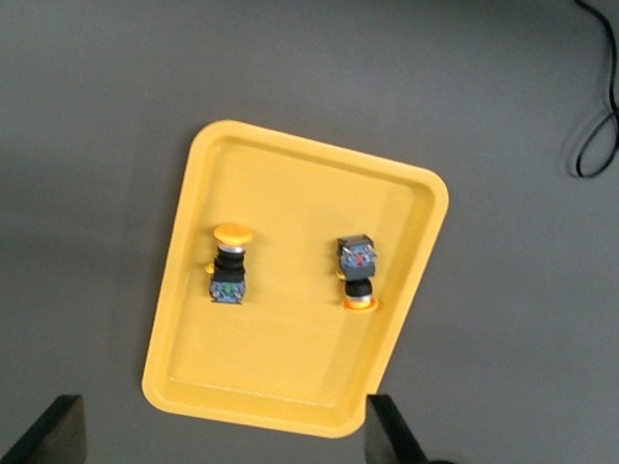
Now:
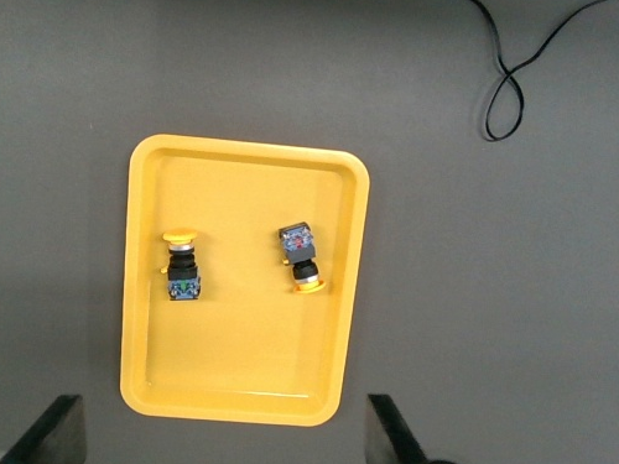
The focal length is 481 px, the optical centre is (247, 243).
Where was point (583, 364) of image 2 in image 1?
[603, 405]
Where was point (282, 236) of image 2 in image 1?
[343, 250]
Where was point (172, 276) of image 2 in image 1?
[218, 277]
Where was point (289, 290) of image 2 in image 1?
[335, 301]
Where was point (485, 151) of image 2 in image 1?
[569, 187]
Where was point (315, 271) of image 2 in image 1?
[369, 290]
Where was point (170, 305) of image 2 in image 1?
[209, 304]
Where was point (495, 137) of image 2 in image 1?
[582, 175]
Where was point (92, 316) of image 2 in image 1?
[118, 303]
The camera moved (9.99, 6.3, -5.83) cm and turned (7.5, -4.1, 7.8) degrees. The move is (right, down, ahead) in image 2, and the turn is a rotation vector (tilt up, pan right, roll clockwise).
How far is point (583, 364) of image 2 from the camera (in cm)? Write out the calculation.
In image 1: (603, 405)
Lens distortion: small
With the camera's turn undone = (603, 405) rotated by (-7.5, 4.1, -7.8) degrees = (705, 432)
Disparity in x = 705 − 583 = 122 px
Pixels from centre = 705 − 247 = 458 px
Depth = (focal length × move right − pixels from centre × move ahead) ÷ disparity = (481 × 9.99 − 458 × (-5.83)) ÷ 122 = (4805.19 − (-2670.14)) ÷ 122 = 7475.33 ÷ 122 = 61.3 cm
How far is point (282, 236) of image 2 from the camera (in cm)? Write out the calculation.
In image 1: (343, 250)
Lens distortion: small
With the camera's turn undone = (343, 250) rotated by (-7.5, 4.1, -7.8) degrees = (385, 298)
Disparity in x = 385 − 282 = 103 px
Pixels from centre = 385 − 247 = 138 px
Depth = (focal length × move right − pixels from centre × move ahead) ÷ disparity = (481 × 9.99 − 138 × (-5.83)) ÷ 103 = (4805.19 − (-804.54)) ÷ 103 = 5609.73 ÷ 103 = 54.5 cm
